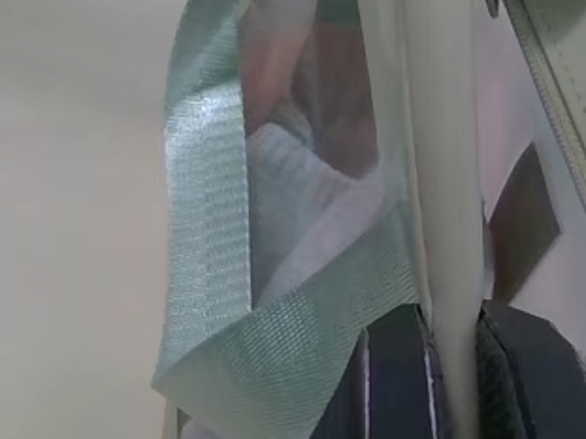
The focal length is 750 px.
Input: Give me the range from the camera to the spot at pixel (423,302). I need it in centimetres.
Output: 8.8 cm from the camera.
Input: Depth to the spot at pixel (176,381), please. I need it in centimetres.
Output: 14.1 cm or so.
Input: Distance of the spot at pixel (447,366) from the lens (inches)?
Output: Looks like 3.3 in.
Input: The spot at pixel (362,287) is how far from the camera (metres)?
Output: It's about 0.103 m away.
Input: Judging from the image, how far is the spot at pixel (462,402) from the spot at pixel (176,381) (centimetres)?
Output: roughly 7.4 cm
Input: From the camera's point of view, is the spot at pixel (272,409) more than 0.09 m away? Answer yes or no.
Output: yes
